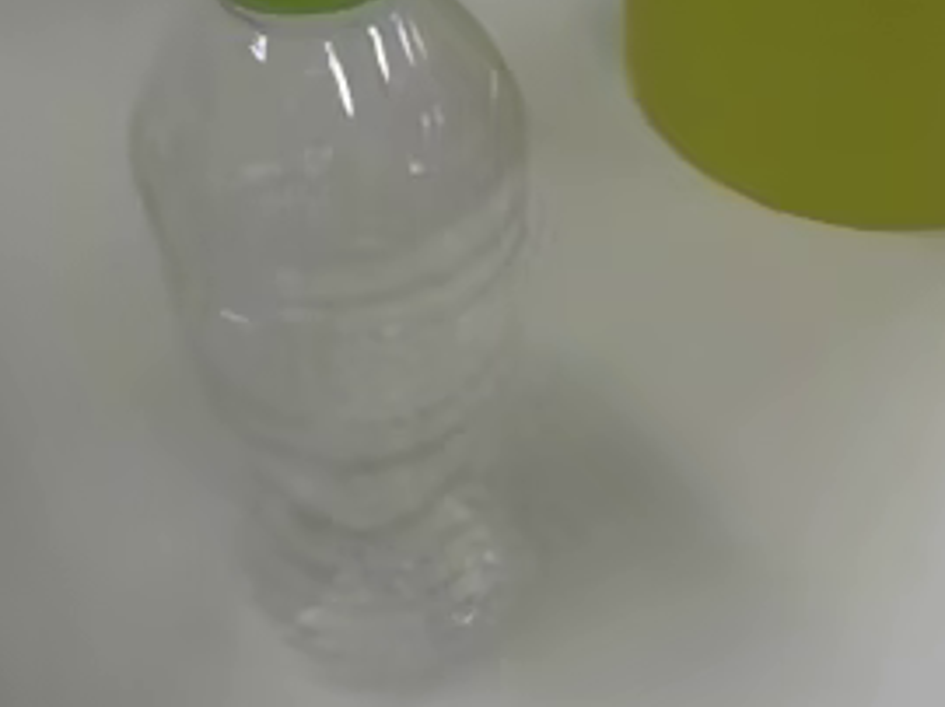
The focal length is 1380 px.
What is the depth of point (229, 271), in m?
0.218
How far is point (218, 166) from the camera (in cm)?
20.8
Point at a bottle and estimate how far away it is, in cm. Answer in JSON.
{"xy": [334, 194], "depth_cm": 20.8}
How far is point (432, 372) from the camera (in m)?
0.241
